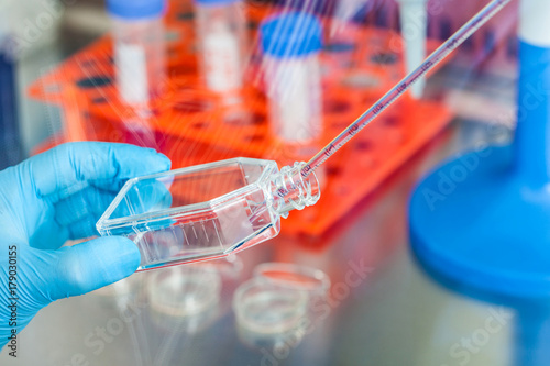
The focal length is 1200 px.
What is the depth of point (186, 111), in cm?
72.1
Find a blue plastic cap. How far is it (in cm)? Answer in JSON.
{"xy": [292, 35], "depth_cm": 65.6}
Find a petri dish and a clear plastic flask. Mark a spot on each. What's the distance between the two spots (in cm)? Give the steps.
Petri dish: at (268, 309), depth: about 63.3 cm
Clear plastic flask: at (207, 209), depth: about 52.9 cm
Gap across the image: about 6.1 cm
Depth gap = 63.3 - 52.9 = 10.4 cm
Straight-line distance = sqrt(gap across the image^2 + depth gap^2) = sqrt(6.1^2 + 10.4^2) = 12.1 cm
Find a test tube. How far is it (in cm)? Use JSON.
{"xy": [294, 75], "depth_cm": 67.5}
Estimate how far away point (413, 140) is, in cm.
72.5
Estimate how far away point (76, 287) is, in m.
0.532
